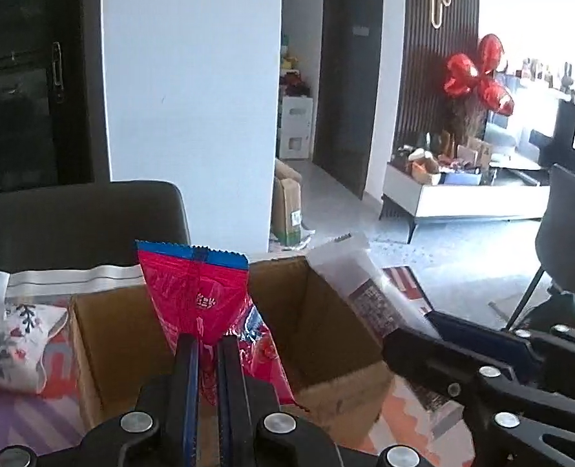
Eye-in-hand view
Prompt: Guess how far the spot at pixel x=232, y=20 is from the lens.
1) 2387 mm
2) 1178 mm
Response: 2)

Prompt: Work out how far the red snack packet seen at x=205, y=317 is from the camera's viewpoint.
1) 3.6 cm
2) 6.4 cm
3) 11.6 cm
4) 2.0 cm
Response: 3)

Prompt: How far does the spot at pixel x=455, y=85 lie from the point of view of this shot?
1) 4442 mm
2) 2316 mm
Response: 2)

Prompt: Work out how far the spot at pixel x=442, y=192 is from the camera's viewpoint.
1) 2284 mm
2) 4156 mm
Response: 1)

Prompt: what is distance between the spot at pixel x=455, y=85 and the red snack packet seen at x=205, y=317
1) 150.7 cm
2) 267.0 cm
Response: 2)

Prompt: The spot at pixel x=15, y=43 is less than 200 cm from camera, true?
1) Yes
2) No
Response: 1)

